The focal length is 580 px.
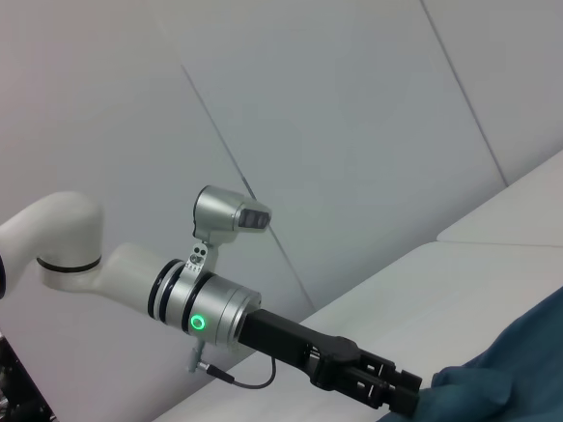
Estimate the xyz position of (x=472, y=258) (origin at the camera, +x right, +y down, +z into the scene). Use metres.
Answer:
(0.249, 0.062, 0.769)

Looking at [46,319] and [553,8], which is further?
[553,8]

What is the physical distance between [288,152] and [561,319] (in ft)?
1.666

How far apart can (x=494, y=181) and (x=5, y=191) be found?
775mm

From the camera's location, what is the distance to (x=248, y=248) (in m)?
0.924

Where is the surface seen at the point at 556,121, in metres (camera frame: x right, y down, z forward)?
(0.476, -0.155, 1.026)

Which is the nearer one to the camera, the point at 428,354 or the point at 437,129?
the point at 428,354

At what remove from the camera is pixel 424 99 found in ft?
3.182

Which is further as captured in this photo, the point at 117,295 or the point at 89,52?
the point at 89,52

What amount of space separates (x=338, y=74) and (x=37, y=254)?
566mm

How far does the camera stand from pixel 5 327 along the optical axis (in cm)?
83.3

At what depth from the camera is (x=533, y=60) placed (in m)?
1.003

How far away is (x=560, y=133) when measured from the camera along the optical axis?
3.379ft

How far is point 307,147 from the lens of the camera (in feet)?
3.058

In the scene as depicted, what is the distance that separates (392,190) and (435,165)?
8.6 cm

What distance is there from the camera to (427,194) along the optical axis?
987mm

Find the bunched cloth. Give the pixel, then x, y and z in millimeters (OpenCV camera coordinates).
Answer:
[515,376], at (187, 132, 473)

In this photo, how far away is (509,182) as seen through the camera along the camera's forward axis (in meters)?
1.019
